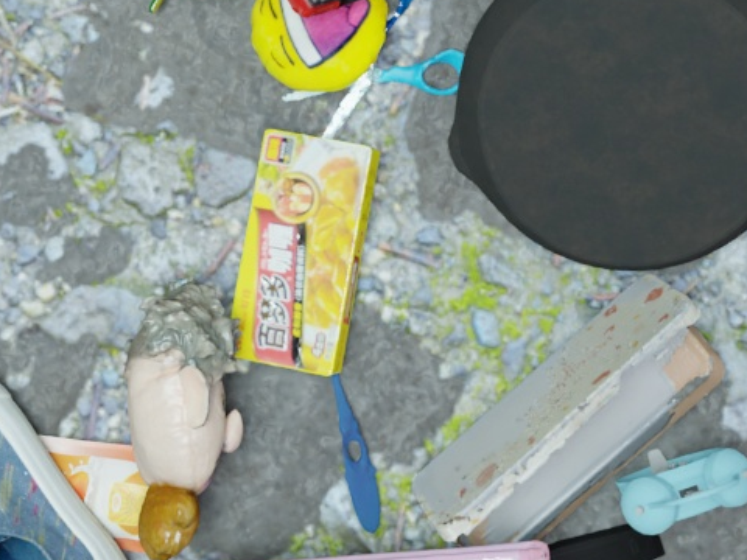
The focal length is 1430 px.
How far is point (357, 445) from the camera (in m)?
0.942
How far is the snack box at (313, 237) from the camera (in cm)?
94.1
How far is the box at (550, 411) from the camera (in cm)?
93.5
